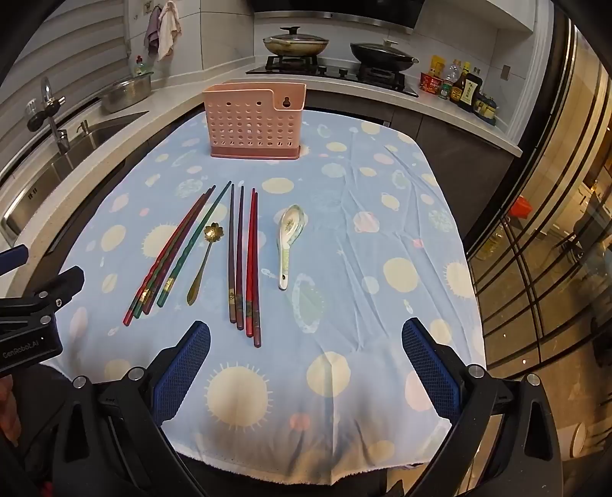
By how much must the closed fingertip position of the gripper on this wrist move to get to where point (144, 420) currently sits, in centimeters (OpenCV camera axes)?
(-4.8, 1.1, -8.5)

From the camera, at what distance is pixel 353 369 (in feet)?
0.717

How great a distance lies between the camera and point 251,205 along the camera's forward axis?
1.126 ft

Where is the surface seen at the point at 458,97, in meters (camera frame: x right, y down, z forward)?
(0.795, -0.843, 0.844)

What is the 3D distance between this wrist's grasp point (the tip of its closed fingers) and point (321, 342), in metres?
0.118

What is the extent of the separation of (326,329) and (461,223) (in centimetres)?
123.7

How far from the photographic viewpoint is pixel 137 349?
20.3cm

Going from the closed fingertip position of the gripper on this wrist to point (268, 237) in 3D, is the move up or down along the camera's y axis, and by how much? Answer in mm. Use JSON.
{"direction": "up", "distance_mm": 62}

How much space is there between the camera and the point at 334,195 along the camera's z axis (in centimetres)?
37.5

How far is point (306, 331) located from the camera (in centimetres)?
24.1

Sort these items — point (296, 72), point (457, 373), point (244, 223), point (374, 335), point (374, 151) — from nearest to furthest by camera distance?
point (457, 373), point (374, 335), point (244, 223), point (374, 151), point (296, 72)

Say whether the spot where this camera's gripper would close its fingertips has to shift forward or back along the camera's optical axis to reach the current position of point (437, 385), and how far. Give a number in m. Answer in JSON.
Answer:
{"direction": "back", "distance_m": 0.056}

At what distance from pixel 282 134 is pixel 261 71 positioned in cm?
73.9

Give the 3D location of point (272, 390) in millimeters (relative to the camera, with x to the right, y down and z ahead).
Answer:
(-34, 128, 201)

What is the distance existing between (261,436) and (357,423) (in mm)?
91

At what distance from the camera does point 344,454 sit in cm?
16.4

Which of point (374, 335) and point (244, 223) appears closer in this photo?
point (374, 335)

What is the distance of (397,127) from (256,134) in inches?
27.24

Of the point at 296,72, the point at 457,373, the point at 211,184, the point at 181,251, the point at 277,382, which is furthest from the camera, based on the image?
the point at 296,72

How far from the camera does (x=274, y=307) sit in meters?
0.255

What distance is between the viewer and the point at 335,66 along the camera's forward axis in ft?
3.362

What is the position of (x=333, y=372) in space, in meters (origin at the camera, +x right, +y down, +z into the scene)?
(0.026, 0.115, 0.216)

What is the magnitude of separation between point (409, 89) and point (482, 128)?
374mm

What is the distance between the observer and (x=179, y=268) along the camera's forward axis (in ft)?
0.890

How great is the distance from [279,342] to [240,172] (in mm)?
307

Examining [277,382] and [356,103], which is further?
[356,103]

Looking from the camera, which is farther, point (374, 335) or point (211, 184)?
point (211, 184)
